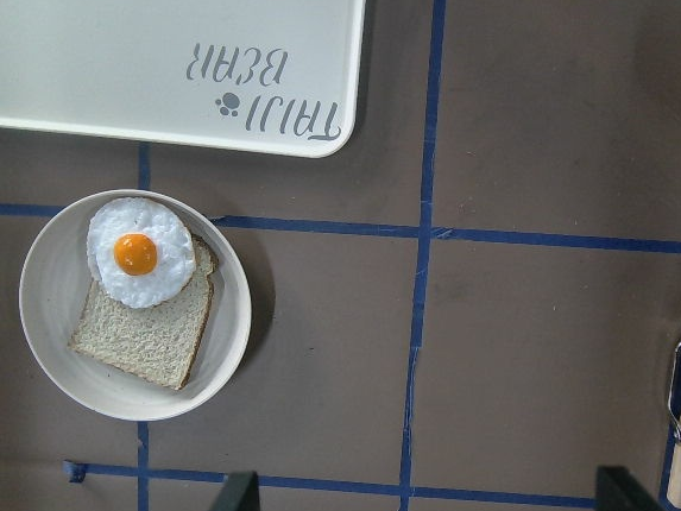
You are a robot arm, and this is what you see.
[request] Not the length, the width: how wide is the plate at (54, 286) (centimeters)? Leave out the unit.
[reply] 19.6
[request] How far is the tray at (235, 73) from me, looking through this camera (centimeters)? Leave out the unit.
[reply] 46.2
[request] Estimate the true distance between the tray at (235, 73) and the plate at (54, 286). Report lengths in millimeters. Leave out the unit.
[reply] 242
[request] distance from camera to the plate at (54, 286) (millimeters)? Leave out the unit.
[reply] 478
